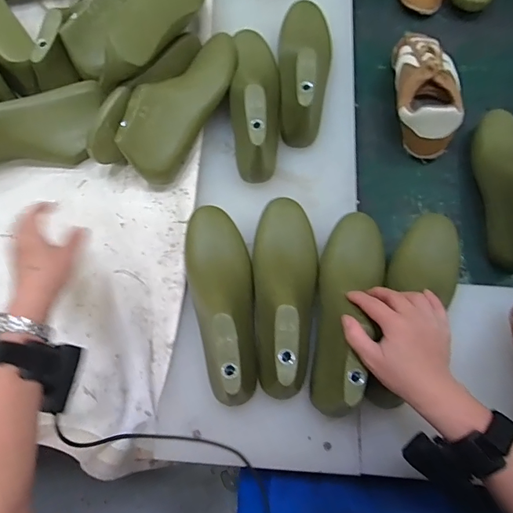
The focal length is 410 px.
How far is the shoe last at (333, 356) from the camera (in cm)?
47.8
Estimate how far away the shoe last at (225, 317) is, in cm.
49.3
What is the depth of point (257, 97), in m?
0.551
